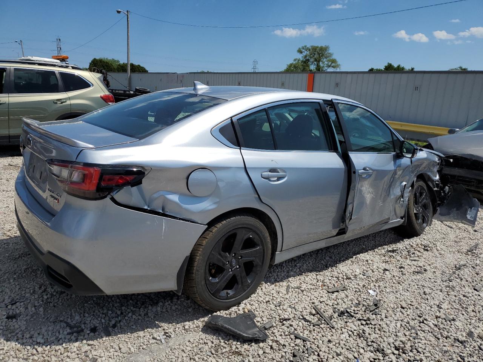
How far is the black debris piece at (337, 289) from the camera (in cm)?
338.9
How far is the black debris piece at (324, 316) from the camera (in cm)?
295.5
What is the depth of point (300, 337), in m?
2.707
